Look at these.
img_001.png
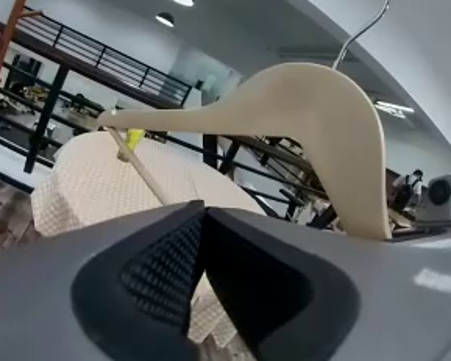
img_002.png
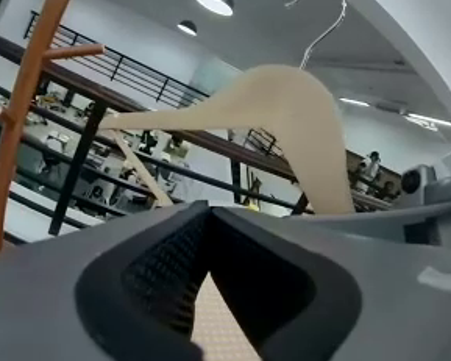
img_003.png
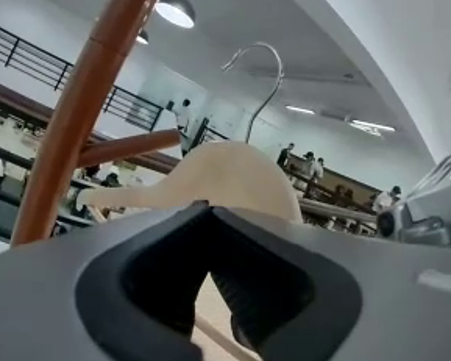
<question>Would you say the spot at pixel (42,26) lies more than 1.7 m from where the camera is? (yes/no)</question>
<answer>yes</answer>
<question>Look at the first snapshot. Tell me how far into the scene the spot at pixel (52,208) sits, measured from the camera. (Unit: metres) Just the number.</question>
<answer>0.68</answer>
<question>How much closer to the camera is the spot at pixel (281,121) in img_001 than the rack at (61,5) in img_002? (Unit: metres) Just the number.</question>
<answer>0.07</answer>
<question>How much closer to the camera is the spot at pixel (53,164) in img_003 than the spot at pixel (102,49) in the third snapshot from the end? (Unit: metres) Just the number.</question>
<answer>5.76</answer>
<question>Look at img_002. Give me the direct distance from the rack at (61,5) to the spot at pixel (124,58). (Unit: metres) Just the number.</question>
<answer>7.01</answer>
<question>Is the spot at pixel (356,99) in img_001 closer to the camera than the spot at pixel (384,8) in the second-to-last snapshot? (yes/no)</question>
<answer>yes</answer>
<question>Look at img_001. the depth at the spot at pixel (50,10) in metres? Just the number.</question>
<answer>4.74</answer>
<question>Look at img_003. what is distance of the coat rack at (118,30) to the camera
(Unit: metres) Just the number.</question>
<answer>0.13</answer>
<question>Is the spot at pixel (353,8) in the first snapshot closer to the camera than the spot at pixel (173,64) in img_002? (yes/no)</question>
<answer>yes</answer>
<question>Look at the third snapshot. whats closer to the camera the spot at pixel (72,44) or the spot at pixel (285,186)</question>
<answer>spot at pixel (285,186)</answer>
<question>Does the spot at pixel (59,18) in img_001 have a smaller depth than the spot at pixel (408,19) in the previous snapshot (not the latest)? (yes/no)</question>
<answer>no</answer>
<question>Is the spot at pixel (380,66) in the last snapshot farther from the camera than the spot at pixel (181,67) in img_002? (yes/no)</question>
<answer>no</answer>
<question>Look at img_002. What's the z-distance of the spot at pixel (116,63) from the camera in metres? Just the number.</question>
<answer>5.90</answer>
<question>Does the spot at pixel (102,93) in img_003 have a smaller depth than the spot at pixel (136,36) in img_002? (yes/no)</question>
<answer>yes</answer>
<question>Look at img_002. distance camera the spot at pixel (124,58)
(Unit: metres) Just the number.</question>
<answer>5.82</answer>
